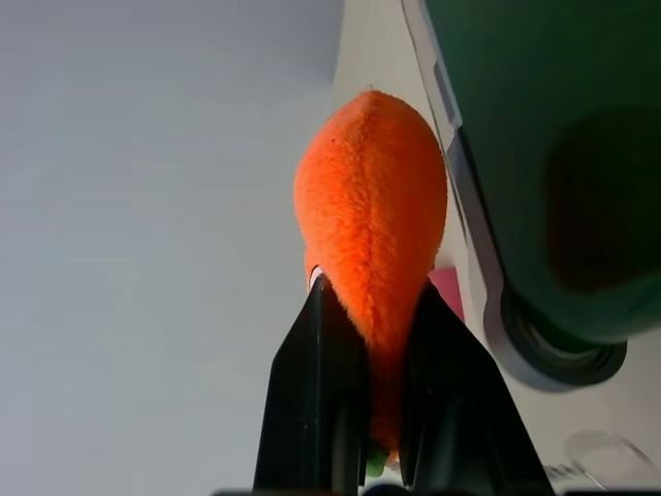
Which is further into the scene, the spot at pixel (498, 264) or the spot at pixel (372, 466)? the spot at pixel (498, 264)
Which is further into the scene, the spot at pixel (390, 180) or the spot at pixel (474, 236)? the spot at pixel (474, 236)
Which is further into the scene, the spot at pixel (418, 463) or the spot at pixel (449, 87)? the spot at pixel (449, 87)
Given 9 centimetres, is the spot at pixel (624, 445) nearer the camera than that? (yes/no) no
